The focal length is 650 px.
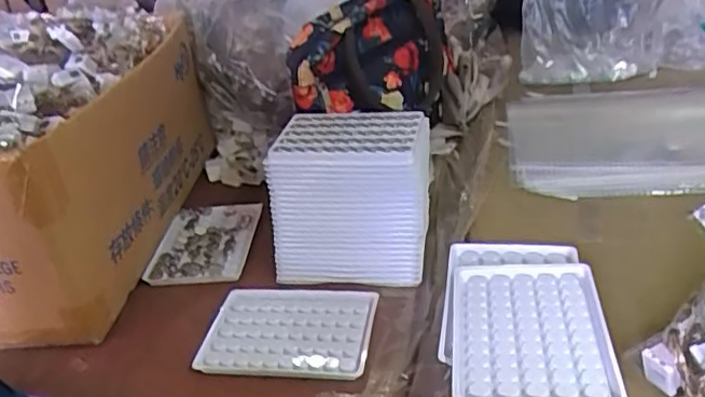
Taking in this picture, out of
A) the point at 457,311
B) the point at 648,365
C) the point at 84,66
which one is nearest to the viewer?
the point at 648,365

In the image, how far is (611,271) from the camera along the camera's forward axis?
51.1cm

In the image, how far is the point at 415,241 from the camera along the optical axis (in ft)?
1.770

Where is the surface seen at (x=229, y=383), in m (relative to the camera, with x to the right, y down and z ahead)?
(-0.090, 0.135, 0.475)

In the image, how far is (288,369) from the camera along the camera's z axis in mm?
469

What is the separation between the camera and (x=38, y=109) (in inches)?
21.22

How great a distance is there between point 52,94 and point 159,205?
5.42 inches

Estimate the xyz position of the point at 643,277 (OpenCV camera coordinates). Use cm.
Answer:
(22.6, 6.2, 50.6)

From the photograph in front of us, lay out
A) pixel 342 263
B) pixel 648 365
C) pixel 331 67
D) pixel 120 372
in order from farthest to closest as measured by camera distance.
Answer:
pixel 331 67 → pixel 342 263 → pixel 120 372 → pixel 648 365

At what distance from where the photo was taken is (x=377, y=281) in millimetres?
556

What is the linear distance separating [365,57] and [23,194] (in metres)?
0.368

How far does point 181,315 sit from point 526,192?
0.314 meters

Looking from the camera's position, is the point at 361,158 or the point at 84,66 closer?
the point at 361,158

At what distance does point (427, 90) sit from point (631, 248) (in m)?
0.303

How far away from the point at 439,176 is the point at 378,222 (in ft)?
0.566

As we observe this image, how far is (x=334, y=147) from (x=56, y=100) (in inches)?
9.45

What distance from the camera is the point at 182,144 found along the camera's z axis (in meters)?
0.692

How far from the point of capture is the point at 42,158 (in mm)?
463

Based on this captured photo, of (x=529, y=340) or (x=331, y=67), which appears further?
(x=331, y=67)

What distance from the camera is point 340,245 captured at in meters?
0.551

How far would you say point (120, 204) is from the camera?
55.2cm

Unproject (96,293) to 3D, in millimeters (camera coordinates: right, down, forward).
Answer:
(-203, 76, 514)

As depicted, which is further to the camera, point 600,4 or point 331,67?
point 600,4
